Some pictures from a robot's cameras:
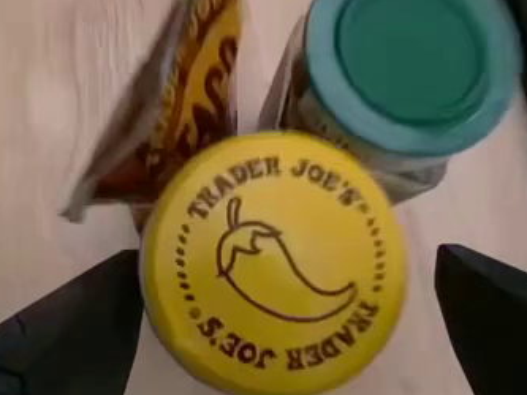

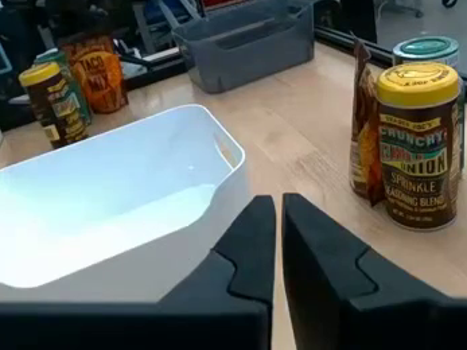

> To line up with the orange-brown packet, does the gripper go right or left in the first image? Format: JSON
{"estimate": "left"}
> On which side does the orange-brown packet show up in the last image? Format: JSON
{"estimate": "right"}
